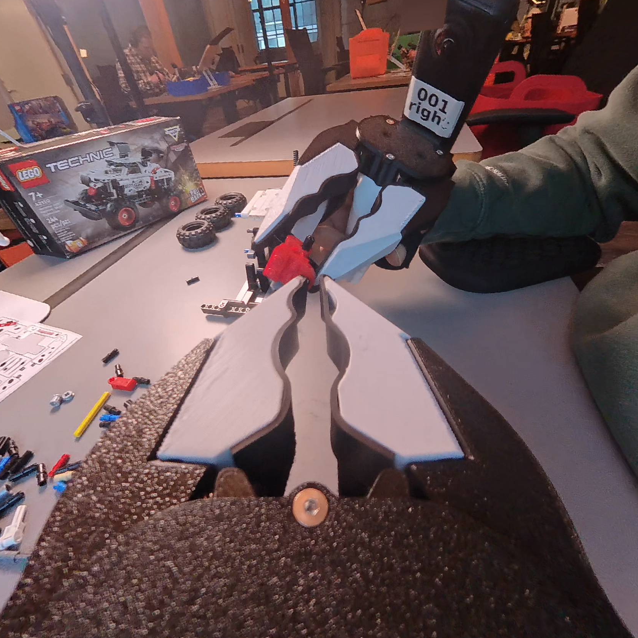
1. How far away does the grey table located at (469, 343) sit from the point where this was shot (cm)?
26.9
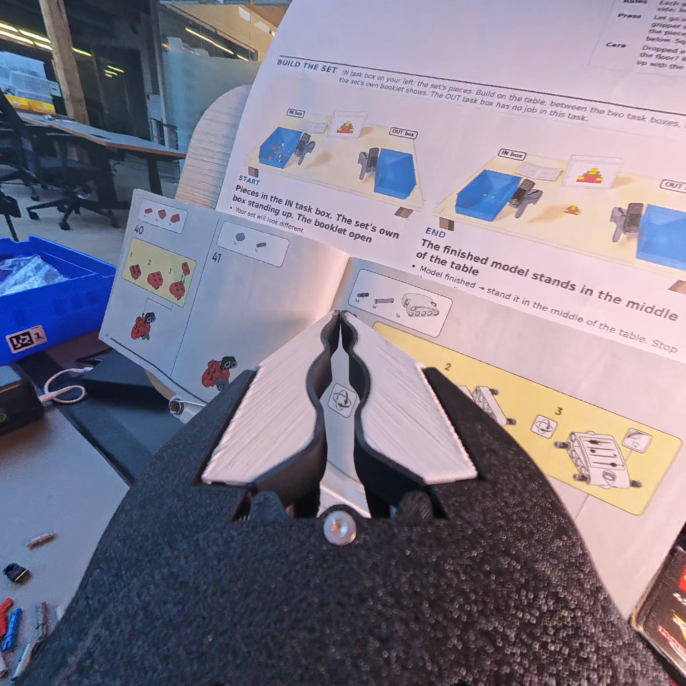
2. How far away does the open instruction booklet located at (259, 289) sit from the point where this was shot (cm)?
17.8
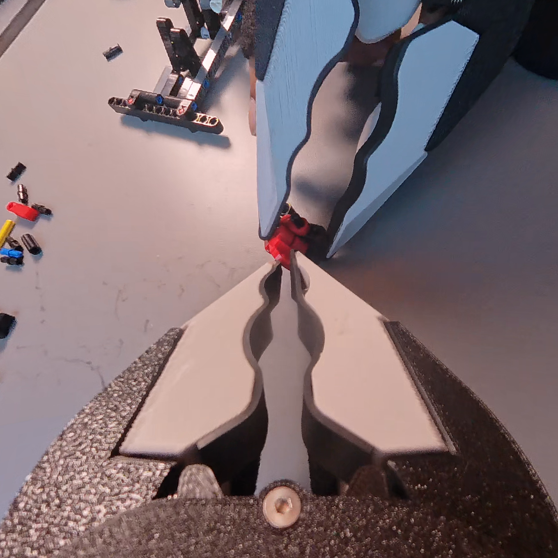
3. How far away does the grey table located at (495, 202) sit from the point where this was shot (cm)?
16.1
